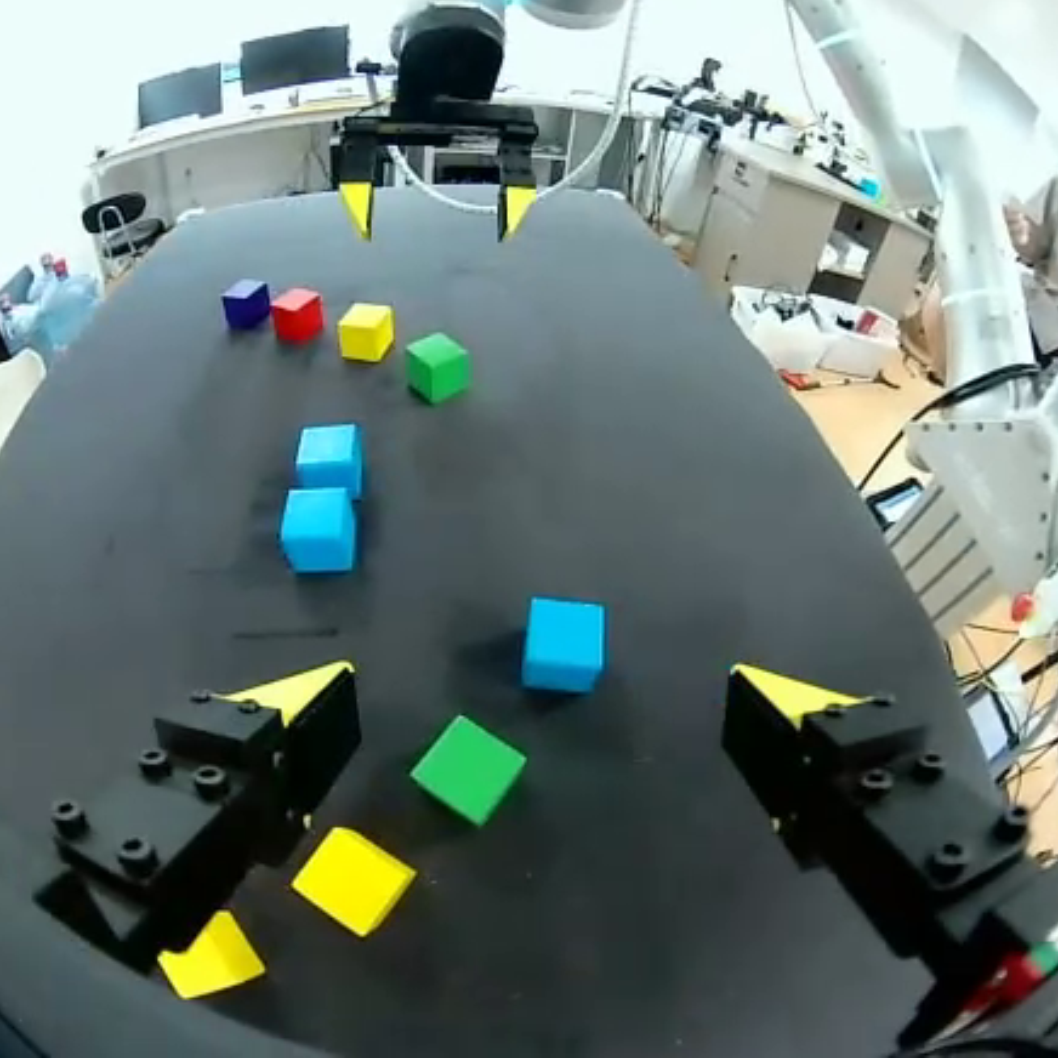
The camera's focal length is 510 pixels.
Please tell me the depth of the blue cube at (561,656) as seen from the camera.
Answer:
Looks like 19 cm.
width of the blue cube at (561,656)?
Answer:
That'd be about 3 cm.
